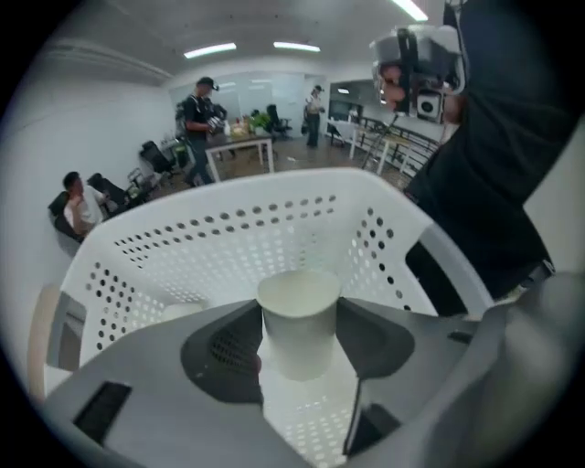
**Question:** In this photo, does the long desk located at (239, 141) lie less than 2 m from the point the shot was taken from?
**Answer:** yes

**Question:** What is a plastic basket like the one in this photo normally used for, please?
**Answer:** Storing or carrying things.

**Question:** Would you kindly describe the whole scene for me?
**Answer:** The gripper is holding a white cup over a white plastic basket with holes in its sides. Behind it is a bright room with white walls, tables and chairs, where one person is seated on the left and others are standing further back. On the right, an arm in a dark sleeve reaches up beside a device held in a hand.

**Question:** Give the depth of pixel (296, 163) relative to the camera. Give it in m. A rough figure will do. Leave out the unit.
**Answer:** 2.8

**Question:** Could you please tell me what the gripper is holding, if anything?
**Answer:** A white cup.

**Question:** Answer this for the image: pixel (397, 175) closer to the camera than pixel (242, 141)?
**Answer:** no

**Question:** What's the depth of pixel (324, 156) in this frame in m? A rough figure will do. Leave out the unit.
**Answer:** 3.1

